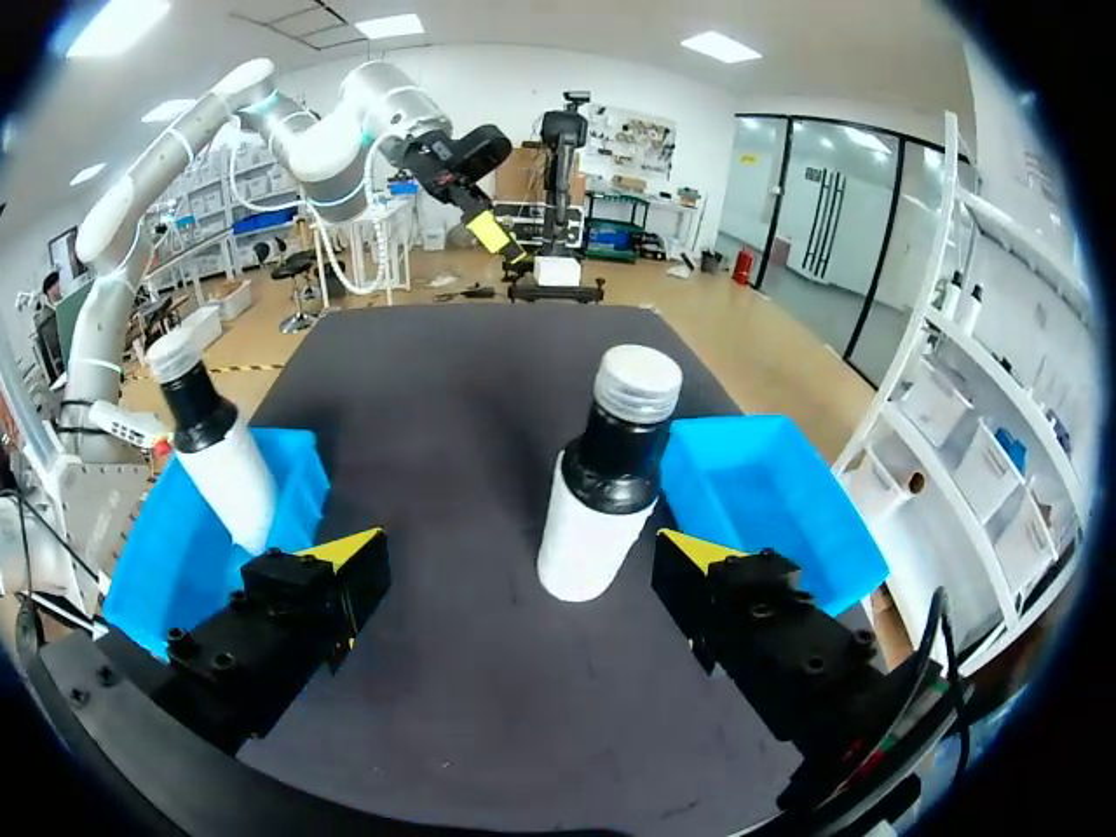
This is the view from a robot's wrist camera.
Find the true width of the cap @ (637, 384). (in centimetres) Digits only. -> 3.8
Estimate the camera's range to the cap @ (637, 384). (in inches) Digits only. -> 6.2
